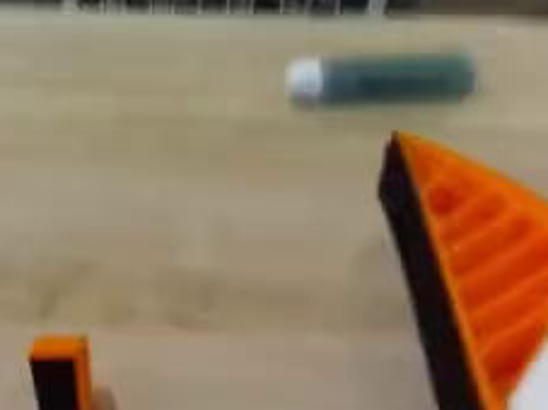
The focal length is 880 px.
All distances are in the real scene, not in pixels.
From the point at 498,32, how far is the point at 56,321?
426 millimetres

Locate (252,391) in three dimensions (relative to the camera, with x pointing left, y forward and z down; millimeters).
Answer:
(12, 457, 93)

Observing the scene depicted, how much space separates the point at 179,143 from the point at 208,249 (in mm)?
96

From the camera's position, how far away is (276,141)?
0.59 meters

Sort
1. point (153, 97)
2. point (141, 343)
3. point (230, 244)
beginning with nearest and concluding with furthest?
point (141, 343)
point (230, 244)
point (153, 97)

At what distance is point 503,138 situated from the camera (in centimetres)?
61.6

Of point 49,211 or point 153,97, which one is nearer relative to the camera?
point 49,211

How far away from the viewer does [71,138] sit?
58.0 centimetres

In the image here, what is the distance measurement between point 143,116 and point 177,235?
0.371 feet

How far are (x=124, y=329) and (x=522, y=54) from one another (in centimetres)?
38.9

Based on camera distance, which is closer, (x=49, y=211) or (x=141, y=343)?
(x=141, y=343)

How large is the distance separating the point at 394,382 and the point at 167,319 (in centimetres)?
12.1

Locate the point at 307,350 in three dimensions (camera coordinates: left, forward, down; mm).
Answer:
(-16, 478, 75)

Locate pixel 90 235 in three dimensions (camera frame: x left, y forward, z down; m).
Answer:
(0.109, 0.519, 0.018)

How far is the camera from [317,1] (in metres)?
1.62

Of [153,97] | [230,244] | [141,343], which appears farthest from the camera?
[153,97]

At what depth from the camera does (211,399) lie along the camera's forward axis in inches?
17.74

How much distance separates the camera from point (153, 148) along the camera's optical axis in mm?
579

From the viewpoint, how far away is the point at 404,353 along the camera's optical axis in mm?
483

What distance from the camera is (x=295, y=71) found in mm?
612

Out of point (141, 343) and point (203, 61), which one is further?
point (203, 61)

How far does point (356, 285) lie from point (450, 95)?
0.19 metres

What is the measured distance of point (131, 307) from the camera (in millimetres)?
485
